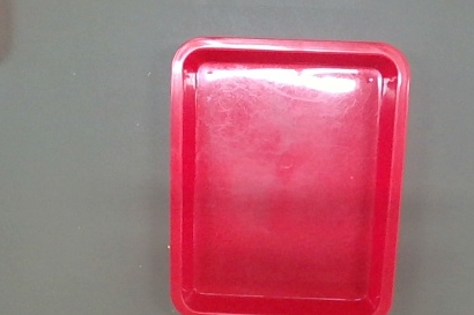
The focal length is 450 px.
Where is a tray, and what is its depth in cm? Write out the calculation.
Location: (289, 128)
Edges: (172, 179), (400, 185)
Size in pixels = √((400 - 172)² + (185 - 179)²) = 228 px
Actual size ≈ 26.1 cm
Distance = focal length × actual size / size in pixels = 450 × 26.1 / 228 = 51.5 cm
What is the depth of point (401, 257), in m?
0.552
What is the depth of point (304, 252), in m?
0.552
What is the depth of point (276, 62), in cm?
51.6
